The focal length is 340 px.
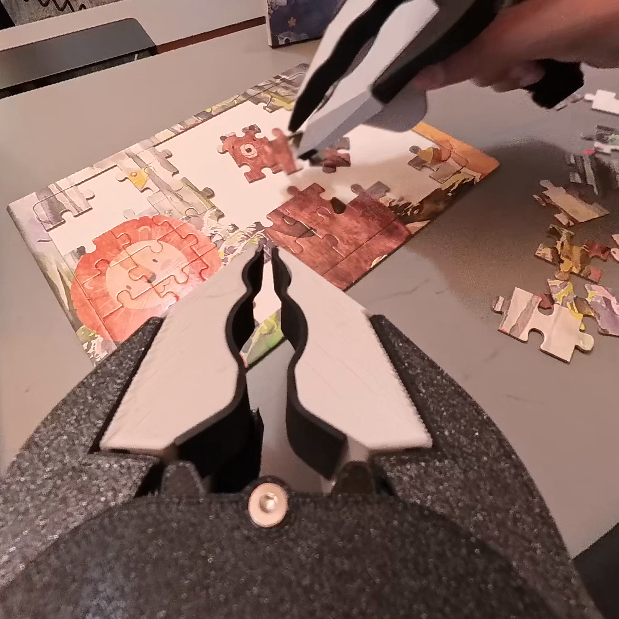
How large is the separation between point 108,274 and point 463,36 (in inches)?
8.80

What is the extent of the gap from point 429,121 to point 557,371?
8.41 inches

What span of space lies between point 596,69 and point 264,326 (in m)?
0.39

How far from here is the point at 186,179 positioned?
24.7 centimetres

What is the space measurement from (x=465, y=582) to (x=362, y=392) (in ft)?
0.11

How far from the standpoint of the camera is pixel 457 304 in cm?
20.6

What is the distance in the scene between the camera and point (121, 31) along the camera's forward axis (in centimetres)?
36.2

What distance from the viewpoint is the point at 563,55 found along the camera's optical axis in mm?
167

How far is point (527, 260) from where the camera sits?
223 mm

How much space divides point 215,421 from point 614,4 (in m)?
0.22

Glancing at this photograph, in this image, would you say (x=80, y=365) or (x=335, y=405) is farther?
(x=80, y=365)

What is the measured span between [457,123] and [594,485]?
0.851ft

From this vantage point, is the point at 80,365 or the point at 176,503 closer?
the point at 176,503

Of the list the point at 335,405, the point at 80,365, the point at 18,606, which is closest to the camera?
the point at 18,606

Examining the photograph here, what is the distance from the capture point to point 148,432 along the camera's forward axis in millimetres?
65

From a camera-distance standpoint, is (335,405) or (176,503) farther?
(335,405)

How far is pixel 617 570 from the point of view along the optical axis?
14.3cm

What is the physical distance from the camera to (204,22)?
0.38m

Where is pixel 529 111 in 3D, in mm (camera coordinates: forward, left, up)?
(298, -182, 168)

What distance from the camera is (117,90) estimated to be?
0.993ft

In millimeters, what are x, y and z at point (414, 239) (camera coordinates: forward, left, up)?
(228, -66, 47)

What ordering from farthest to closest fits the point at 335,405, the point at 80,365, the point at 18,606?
the point at 80,365, the point at 335,405, the point at 18,606

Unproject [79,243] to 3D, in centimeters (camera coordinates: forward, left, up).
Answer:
(21.5, 15.9, 4.6)
